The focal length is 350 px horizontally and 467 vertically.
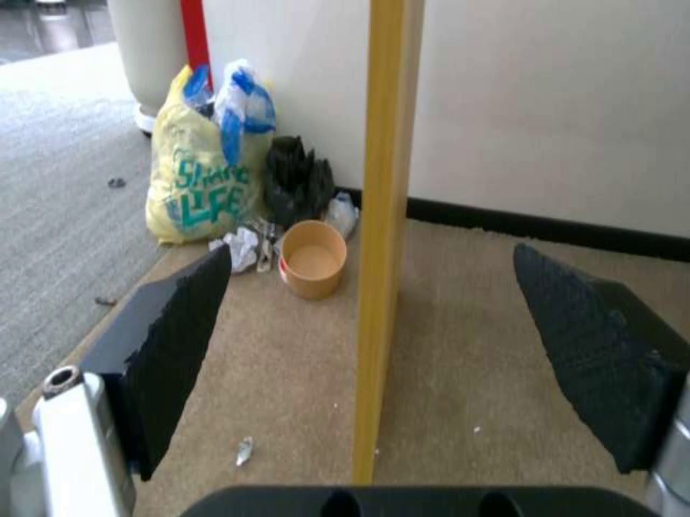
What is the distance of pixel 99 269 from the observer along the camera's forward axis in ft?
2.649

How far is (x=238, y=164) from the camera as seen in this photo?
0.828 metres

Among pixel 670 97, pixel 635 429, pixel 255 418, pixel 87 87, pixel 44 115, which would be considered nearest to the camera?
pixel 635 429

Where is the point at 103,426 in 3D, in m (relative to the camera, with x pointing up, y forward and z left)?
(-0.025, 0.069, 0.049)

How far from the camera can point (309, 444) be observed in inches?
20.41

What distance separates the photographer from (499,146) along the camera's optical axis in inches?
33.71

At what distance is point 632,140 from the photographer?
78.6 cm

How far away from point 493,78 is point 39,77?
2599mm

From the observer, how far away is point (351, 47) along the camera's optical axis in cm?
83.7

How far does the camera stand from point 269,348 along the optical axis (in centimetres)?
64.7

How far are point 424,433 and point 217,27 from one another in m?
0.869

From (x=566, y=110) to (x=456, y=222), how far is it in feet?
1.042

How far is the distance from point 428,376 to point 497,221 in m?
0.468

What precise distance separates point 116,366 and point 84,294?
33.48 inches

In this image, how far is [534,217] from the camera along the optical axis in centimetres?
90.0

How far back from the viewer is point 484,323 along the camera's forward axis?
0.700 m

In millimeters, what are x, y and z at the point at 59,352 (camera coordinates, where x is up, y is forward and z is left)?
(-131, 634, 528)

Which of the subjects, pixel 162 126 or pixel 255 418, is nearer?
pixel 255 418

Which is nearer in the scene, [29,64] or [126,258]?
[126,258]

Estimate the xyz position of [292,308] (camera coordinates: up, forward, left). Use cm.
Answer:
(-7.8, 72.2, 11.1)

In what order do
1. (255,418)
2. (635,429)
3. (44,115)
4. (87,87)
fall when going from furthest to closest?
(87,87) → (44,115) → (255,418) → (635,429)

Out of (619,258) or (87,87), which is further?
(87,87)

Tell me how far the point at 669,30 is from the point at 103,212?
140.2 centimetres
